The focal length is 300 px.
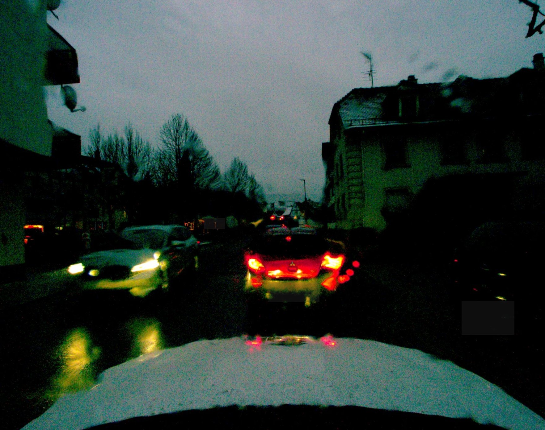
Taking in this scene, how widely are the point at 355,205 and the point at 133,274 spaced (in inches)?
506

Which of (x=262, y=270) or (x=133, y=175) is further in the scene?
(x=133, y=175)

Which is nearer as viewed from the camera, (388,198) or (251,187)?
(388,198)

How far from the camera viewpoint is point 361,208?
16507 mm

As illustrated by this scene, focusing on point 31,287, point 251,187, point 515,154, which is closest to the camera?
point 31,287

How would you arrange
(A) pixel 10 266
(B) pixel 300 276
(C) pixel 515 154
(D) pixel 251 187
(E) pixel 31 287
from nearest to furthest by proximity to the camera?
(B) pixel 300 276
(E) pixel 31 287
(A) pixel 10 266
(C) pixel 515 154
(D) pixel 251 187

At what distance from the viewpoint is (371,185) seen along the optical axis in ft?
54.1

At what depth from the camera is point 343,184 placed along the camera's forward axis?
19.3 meters

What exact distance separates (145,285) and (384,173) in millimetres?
13942

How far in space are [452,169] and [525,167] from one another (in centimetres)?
368

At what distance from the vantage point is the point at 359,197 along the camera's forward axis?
54.2ft

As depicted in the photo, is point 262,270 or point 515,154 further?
point 515,154

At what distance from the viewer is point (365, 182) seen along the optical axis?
16.5m

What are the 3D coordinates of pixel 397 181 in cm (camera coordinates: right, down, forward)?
(685, -180, 1635)

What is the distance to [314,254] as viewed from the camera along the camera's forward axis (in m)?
4.99

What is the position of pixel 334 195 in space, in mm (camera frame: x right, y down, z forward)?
(5497, -1711, 26450)

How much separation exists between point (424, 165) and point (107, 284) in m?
15.9

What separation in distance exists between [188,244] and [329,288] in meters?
4.95

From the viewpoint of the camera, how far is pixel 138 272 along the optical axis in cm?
636

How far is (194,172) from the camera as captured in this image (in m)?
33.2

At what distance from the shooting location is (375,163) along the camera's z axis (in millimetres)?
16516

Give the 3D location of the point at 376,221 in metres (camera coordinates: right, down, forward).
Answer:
(5.74, 0.35, 16.41)

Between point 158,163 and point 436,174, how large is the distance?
68.5ft
